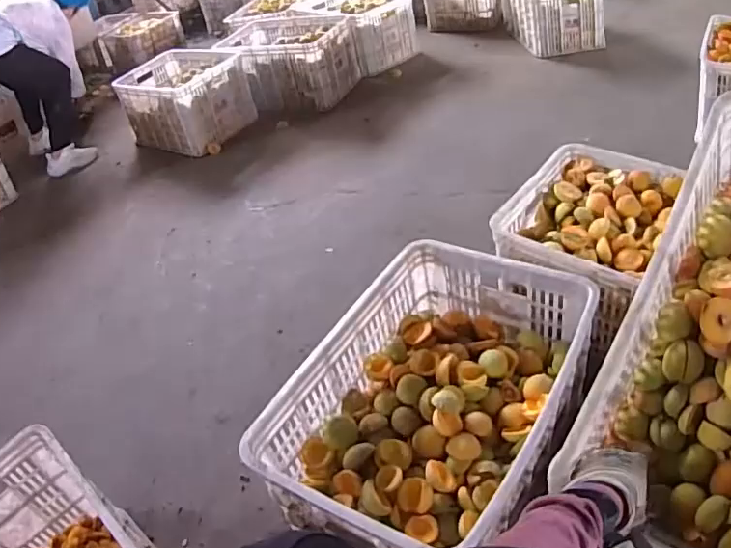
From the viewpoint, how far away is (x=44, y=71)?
2.121 meters

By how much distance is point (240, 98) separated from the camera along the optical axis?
2159 mm

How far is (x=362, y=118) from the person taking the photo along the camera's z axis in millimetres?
2131

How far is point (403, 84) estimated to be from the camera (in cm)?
231.5

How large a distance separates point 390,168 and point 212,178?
0.640 meters

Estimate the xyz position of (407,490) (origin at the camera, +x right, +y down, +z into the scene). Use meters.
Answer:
(0.061, 0.315, 0.819)

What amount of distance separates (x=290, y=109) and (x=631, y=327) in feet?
6.135

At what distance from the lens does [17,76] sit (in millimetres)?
2199

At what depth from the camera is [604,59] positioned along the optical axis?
7.258 feet

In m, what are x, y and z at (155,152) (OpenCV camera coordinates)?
(-0.846, -0.479, 2.248)

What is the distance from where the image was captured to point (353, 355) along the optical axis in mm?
967

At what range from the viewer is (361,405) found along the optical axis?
970mm

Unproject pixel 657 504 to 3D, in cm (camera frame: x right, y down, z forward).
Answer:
(35.1, 28.6, 61.9)

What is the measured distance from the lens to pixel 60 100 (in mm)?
2199

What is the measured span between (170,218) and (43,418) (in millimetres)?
804
